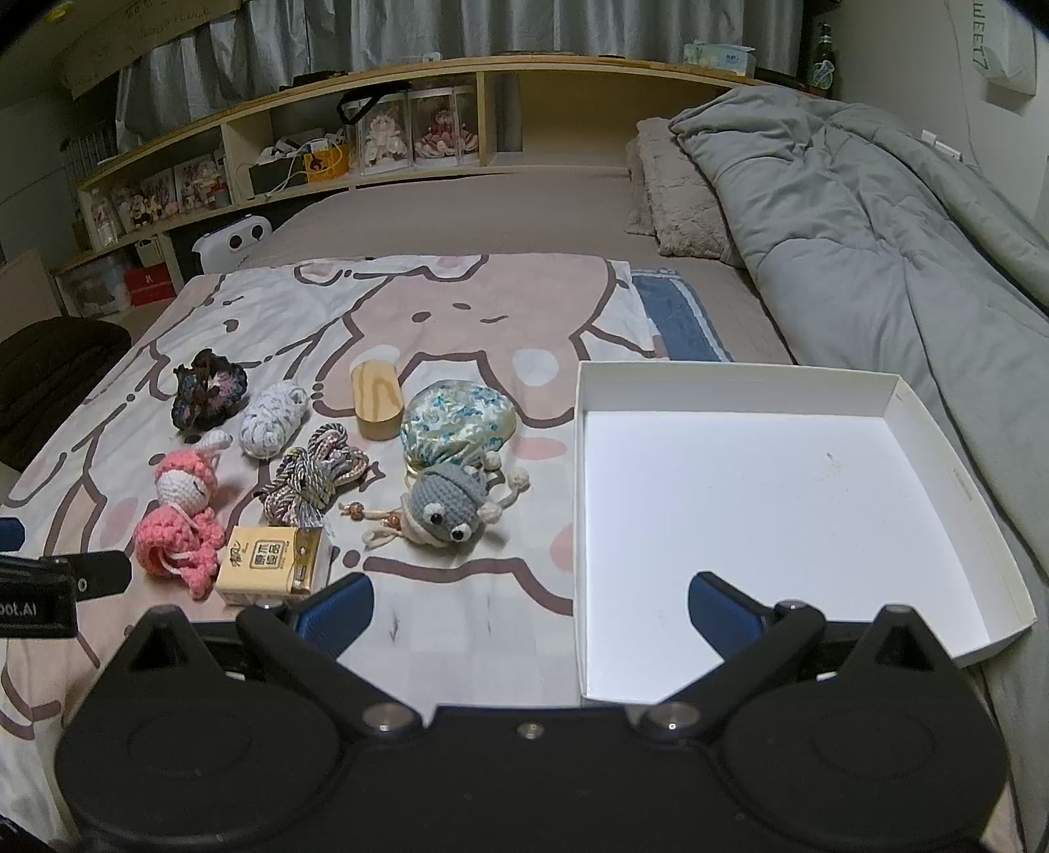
1. Do you know how wide the wooden block is?
4.4 cm
2. Depth to the wooden block, please.
41.3 cm
3. Camera-to-blue-patterned pouch range?
37.9 cm
4. Need the farther of the pink crochet doll and the pillow from the camera.
The pillow
